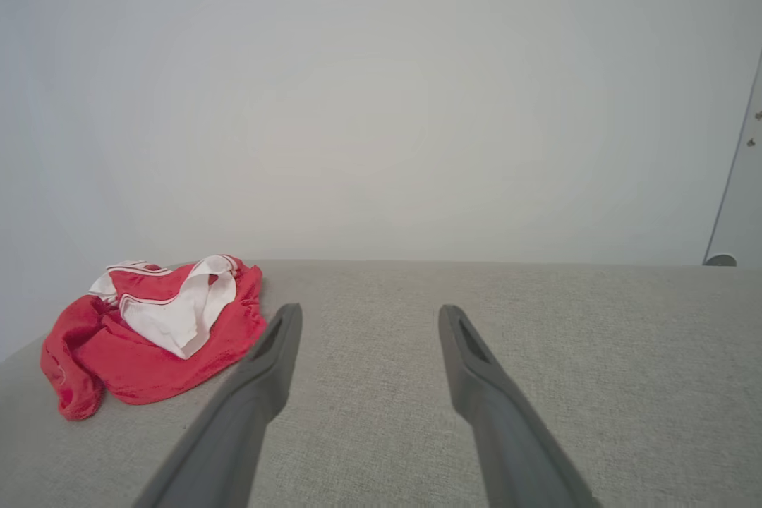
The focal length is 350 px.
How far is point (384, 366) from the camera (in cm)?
29.1
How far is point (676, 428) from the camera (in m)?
0.205
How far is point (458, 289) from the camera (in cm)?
38.1
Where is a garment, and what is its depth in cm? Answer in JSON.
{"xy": [157, 305], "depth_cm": 40.5}
